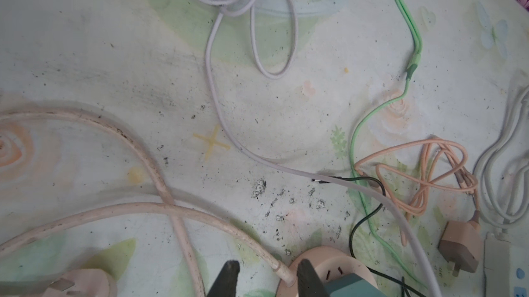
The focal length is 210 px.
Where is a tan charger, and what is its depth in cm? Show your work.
Location: (462, 248)
Edges: (438, 246), (483, 240)
Apparent size = √((483 − 438)² + (246 − 240)²) = 45 px
Actual size ≈ 5.7 cm
Depth = focal length × actual size / apparent size = 210 × 5.7 / 45 = 26.6 cm
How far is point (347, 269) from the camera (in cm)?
19.1
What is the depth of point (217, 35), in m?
0.202
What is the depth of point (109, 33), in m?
0.169
